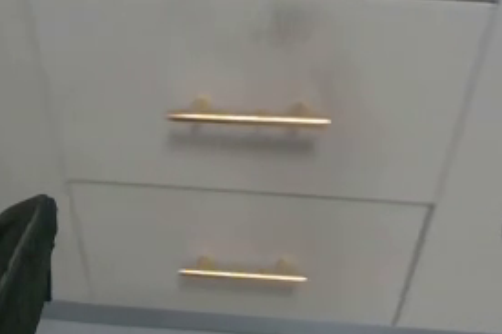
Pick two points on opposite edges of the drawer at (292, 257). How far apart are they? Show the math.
Real size ≈ 40.5 cm
Opposite edges: (84, 243), (409, 265)
Size in the image = sqrt((409 - 84)^2 + (265 - 243)^2) = 326 px
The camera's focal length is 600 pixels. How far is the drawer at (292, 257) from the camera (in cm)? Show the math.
Depth = focal length * real size / size in the image = 600 * 40.5 / 326 = 74.5 cm
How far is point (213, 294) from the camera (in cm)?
81.8
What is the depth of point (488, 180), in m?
0.64
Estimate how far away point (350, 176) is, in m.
0.65
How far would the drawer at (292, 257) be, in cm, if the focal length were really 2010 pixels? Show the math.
Depth = focal length * real size / size in the image = 2010 * 40.5 / 326 = 249.7 cm
